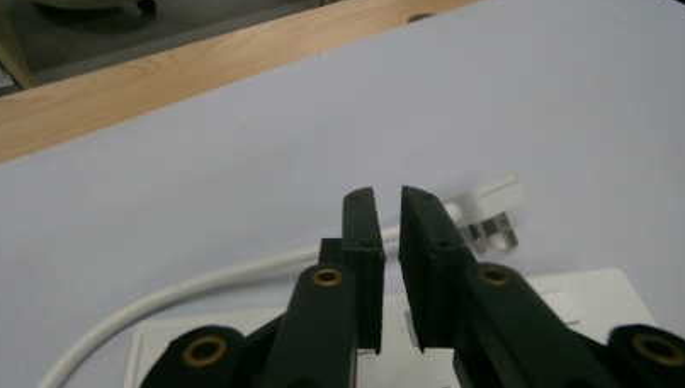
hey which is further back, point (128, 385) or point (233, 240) point (233, 240)
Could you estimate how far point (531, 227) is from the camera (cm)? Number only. 20.9
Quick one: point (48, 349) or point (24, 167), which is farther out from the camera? point (24, 167)
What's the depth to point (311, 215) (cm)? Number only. 20.6
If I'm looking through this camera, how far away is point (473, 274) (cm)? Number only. 7.1
